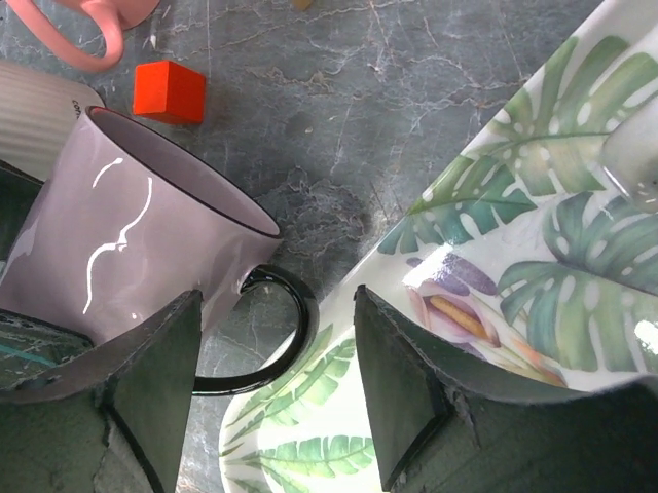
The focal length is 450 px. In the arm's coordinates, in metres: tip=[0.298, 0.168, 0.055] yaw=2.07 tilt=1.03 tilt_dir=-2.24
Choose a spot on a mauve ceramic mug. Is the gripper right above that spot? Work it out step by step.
Mauve ceramic mug: pixel (143, 231)
Going straight down, the gripper lands at: (302, 294)
Gap right in the picture ≈ -0.031 m
Gap up in the picture ≈ 0.021 m
Picture right, in the arm's axes = (cos(yaw), sin(yaw)) = (cos(2.07), sin(2.07)) = (-0.479, 0.878)
Picture up, in the arm's axes = (-sin(yaw), cos(yaw)) = (-0.878, -0.479)
Move = gap right × picture right + gap up × picture up = -0.031 × (-0.479, 0.878) + 0.021 × (-0.878, -0.479) = (-0.004, -0.037) m
Goal = tip + move = (0.298, 0.168) + (-0.004, -0.037) = (0.294, 0.131) m
Length of the move = √((-0.004)² + (-0.037)²) = 0.037 m
Lined up (within 0.02 m)? 0.037 ≥ 0.02, so no
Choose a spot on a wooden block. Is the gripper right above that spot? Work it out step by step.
Wooden block: pixel (170, 86)
Going straight down, the gripper lands at: (302, 294)
Gap right in the picture ≈ -0.080 m
Gap up in the picture ≈ 0.096 m
Picture right, in the arm's axes = (cos(yaw), sin(yaw)) = (cos(2.07), sin(2.07)) = (-0.479, 0.878)
Picture up, in the arm's axes = (-sin(yaw), cos(yaw)) = (-0.878, -0.479)
Move = gap right × picture right + gap up × picture up = -0.080 × (-0.479, 0.878) + 0.096 × (-0.878, -0.479) = (-0.046, -0.116) m
Goal = tip + move = (0.298, 0.168) + (-0.046, -0.116) = (0.252, 0.052) m
Length of the move = √((-0.046)² + (-0.116)²) = 0.125 m
Lined up (within 0.02 m)? 0.125 ≥ 0.02, so no
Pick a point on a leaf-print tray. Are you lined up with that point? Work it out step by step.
Leaf-print tray: pixel (560, 281)
Going straight down, the gripper lands at: (302, 294)
Gap right in the picture ≈ 0.080 m
Gap up in the picture ≈ 0.005 m
Picture right, in the arm's axes = (cos(yaw), sin(yaw)) = (cos(2.07), sin(2.07)) = (-0.479, 0.878)
Picture up, in the arm's axes = (-sin(yaw), cos(yaw)) = (-0.878, -0.479)
Move = gap right × picture right + gap up × picture up = 0.080 × (-0.479, 0.878) + 0.005 × (-0.878, -0.479) = (-0.043, 0.068) m
Goal = tip + move = (0.298, 0.168) + (-0.043, 0.068) = (0.255, 0.236) m
Length of the move = √((-0.043)² + 0.068²) = 0.080 m
Lined up (within 0.02 m)? 0.080 ≥ 0.02, so no
